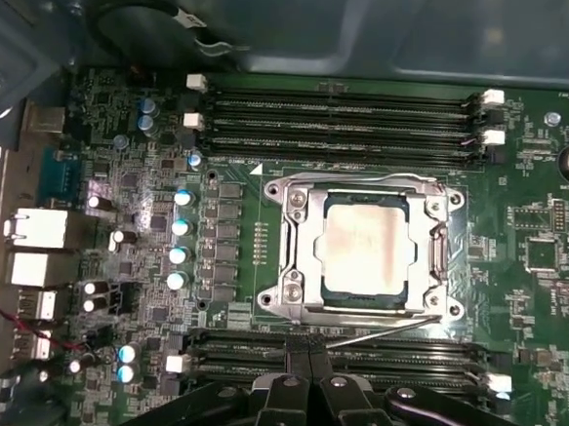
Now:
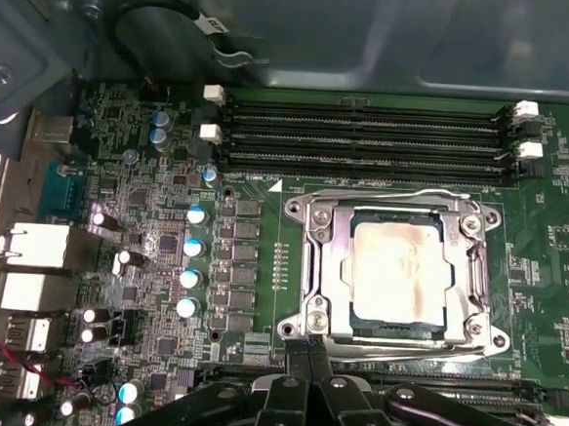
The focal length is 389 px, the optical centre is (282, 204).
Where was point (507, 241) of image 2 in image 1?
[468, 220]
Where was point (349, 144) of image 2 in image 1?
[326, 130]
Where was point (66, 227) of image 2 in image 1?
[65, 212]
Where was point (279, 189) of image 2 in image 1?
[260, 172]
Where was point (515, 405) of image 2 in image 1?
[465, 364]
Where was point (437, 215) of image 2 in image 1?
[404, 197]
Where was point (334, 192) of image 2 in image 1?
[310, 175]
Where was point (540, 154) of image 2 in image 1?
[501, 141]
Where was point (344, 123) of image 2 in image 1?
[321, 109]
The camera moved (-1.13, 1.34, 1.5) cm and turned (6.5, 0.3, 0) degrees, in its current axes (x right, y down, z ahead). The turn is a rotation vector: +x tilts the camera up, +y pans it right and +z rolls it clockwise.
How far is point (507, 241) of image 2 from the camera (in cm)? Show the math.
Match in image 1: (468, 220)
Lens distortion: small
Corrected for the turn = (468, 220) rotated by (-6.5, -0.3, 0) degrees = (468, 265)
Parallax in x = 468 − 507 = -39 px
Pixels from centre = 468 − 282 = 186 px
Depth = (focal length × move right − pixels from centre × move ahead) ÷ parallax = (389 × (-1.13) − 186 × 1.5) ÷ (-39) = (-439.57 − 279) ÷ (-39) = -718.57 ÷ (-39) = 18.4 cm
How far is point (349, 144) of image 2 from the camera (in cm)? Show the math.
Match in image 1: (326, 130)
Lens distortion: small
Corrected for the turn = (326, 130) rotated by (-6.5, -0.3, 0) degrees = (323, 175)
Parallax in y = 175 − 144 = 31 px
Pixels from centre = 175 − 204 = -29 px
Depth = (focal length × move down − pixels from centre × move ahead) ÷ parallax = (389 × 1.34 − (-29) × 1.5) ÷ 31 = (521.26 − (-43.5)) ÷ 31 = 564.76 ÷ 31 = 18.2 cm
